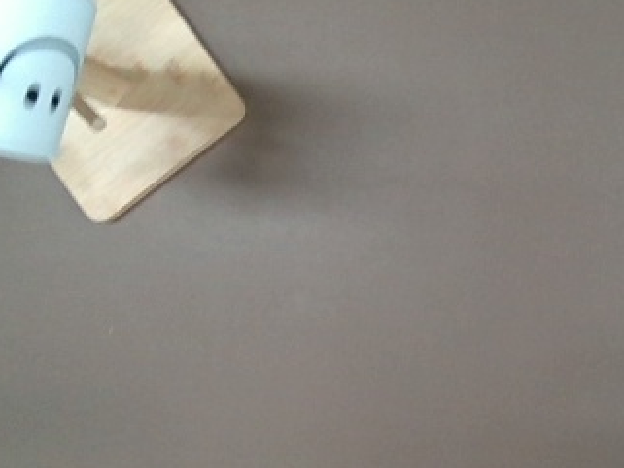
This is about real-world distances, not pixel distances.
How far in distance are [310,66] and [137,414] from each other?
32.5 cm

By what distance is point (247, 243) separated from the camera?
63.8cm

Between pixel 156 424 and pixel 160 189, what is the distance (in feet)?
0.651

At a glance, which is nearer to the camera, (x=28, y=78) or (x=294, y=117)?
(x=28, y=78)

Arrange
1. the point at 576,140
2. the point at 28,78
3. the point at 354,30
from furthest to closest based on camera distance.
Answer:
the point at 354,30
the point at 576,140
the point at 28,78

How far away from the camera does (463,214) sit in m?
0.600

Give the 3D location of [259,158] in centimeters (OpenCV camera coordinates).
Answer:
(-4.1, -6.1, 63.9)

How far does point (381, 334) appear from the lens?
61.1 centimetres

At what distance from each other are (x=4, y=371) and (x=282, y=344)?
247mm

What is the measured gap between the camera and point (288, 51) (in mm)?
636

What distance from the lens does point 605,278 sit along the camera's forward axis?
0.574 metres

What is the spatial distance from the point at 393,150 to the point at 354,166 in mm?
34

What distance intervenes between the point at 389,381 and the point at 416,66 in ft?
0.836

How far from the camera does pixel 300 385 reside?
2.050 ft

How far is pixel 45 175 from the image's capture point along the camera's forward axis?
67.9cm

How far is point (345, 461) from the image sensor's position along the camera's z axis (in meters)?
0.614

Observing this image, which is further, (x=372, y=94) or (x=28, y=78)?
(x=372, y=94)

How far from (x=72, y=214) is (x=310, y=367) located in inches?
9.44

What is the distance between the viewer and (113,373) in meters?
0.660

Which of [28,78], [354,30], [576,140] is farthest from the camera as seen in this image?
[354,30]

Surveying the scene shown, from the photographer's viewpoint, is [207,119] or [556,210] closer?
[556,210]

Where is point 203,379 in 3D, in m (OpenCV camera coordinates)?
(-0.090, 0.123, 0.643)

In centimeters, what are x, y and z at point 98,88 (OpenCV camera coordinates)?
(-15.8, -10.8, 60.7)
